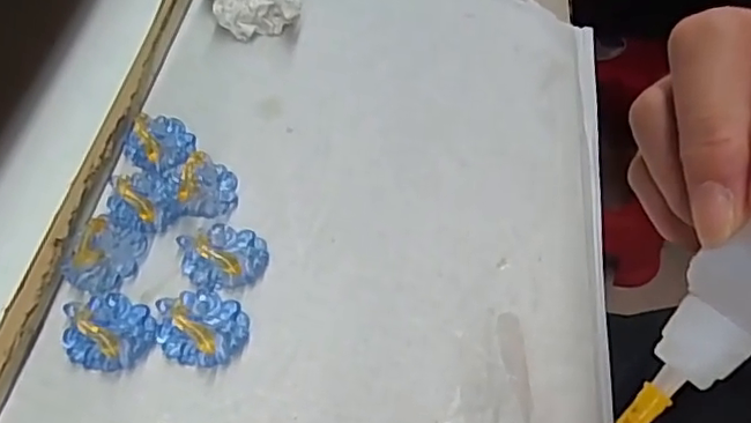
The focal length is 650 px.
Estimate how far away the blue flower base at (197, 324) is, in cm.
24.9
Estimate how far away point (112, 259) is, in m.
0.266
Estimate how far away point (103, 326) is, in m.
0.243
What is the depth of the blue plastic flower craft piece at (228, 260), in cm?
26.8
